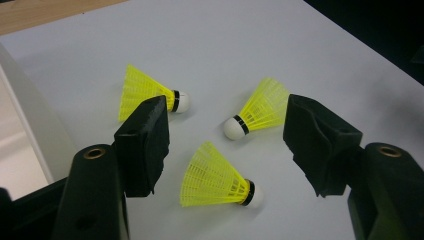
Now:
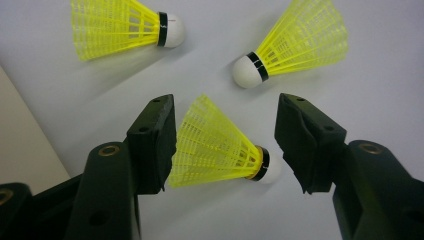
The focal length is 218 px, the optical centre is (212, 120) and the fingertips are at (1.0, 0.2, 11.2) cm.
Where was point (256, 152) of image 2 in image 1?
[245, 182]
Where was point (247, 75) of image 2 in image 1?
[234, 130]
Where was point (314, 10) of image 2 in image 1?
[273, 89]
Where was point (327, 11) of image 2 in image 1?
[280, 89]
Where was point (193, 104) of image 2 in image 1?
[197, 150]
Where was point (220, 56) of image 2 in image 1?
[214, 118]
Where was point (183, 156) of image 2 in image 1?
[190, 190]
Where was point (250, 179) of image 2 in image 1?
[241, 204]
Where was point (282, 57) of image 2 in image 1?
[256, 118]
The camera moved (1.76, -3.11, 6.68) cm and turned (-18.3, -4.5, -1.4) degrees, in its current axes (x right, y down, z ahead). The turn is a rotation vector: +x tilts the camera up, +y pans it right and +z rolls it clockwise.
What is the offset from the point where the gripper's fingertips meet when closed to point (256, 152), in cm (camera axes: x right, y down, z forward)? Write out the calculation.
Same point in image 1: (245, 182)
Lens distortion: small
With the camera's turn undone = (245, 182) rotated by (18.3, 4.5, 1.4) degrees = (261, 112)
Disparity in y = 112 - 152 = -40 px
Pixels from centre = 112 - 120 = -8 px
Depth = (focal length · move down - pixels from centre · move ahead) / disparity = (218 · (-3.11) - (-8) · 6.68) / (-40) = (-677.98 - (-53.44)) / (-40) = -624.54 / (-40) = 15.6 cm
Right of the camera = (x - centre x) · depth / focal length = (256 - 212) · 15.6 / 218 = 3.1 cm
Down from the camera = (y - centre y) · depth / focal length = (152 - 120) · 15.6 / 218 = 2.3 cm
From the fingertips = (right, down, depth) - fingertips = (3.1, 2.3, 15.6) - (1.0, 0.2, 11.2) = (2.1, 2.1, 4.4) cm
Between the fingers? no
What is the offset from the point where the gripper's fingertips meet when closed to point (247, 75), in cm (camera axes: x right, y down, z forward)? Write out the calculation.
Same point in image 1: (234, 130)
Lens distortion: small
With the camera's turn undone = (234, 130) rotated by (18.3, 4.5, 1.4) degrees = (253, 59)
Disparity in y = 59 - 75 = -16 px
Pixels from centre = 59 - 120 = -61 px
Depth = (focal length · move down - pixels from centre · move ahead) / disparity = (218 · (-3.11) - (-61) · 6.68) / (-16) = (-677.98 - (-407.48)) / (-16) = -270.5 / (-16) = 16.9 cm
Right of the camera = (x - centre x) · depth / focal length = (247 - 212) · 16.9 / 218 = 2.7 cm
Down from the camera = (y - centre y) · depth / focal length = (75 - 120) · 16.9 / 218 = -3.5 cm
From the fingertips = (right, down, depth) - fingertips = (2.7, -3.5, 16.9) - (1.0, 0.2, 11.2) = (1.7, -3.7, 5.7) cm
Between the fingers? no
